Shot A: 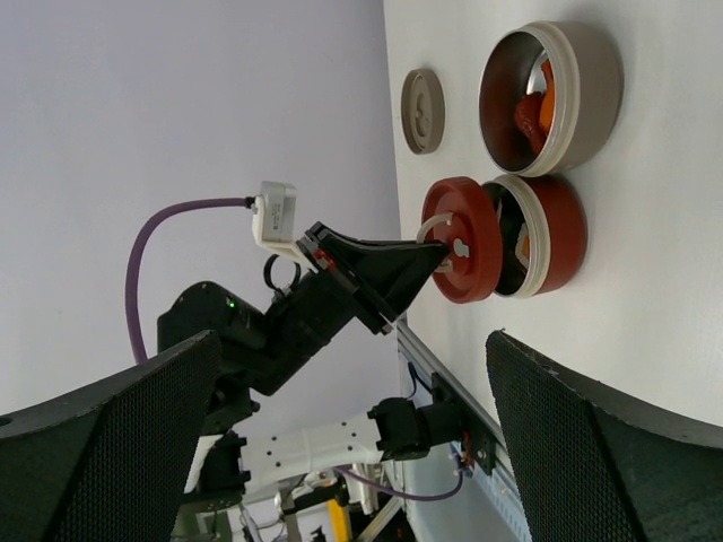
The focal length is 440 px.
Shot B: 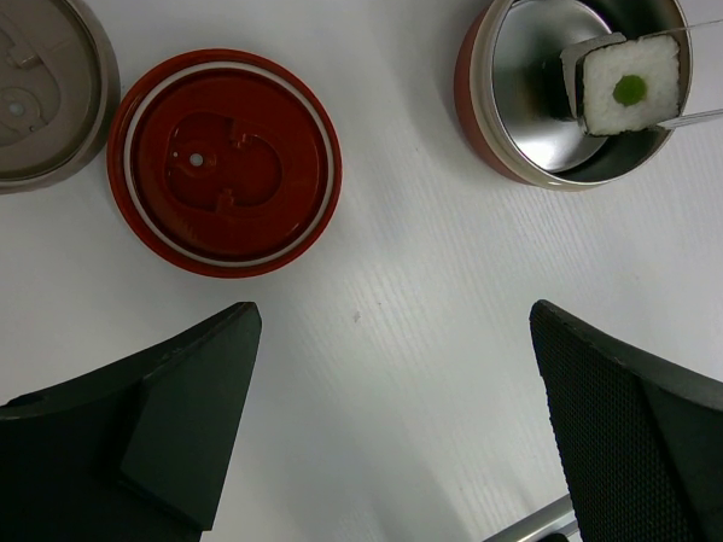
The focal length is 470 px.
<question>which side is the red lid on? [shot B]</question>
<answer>Left</answer>
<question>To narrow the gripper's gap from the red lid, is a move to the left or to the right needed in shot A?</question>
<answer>Right</answer>
